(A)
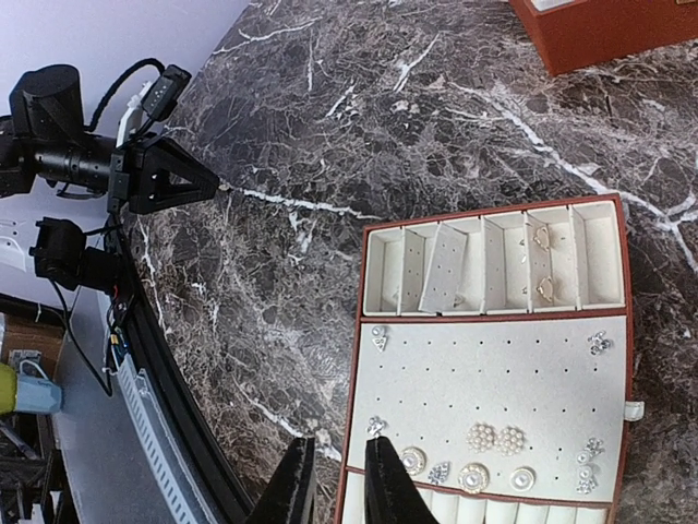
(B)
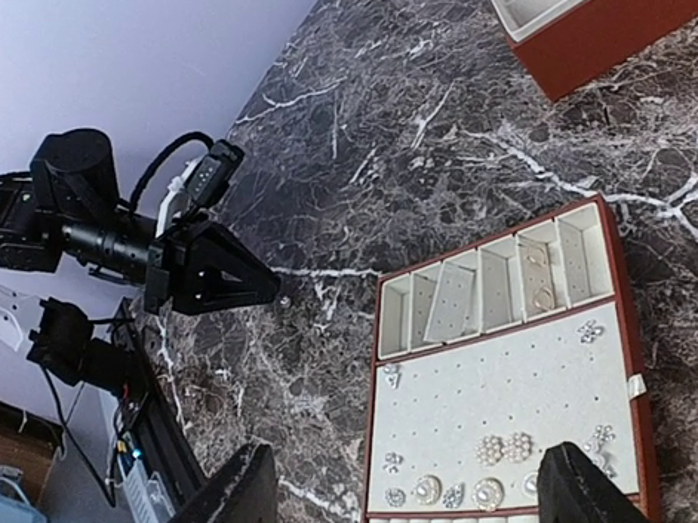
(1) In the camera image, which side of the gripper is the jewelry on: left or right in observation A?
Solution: right
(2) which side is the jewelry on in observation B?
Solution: right
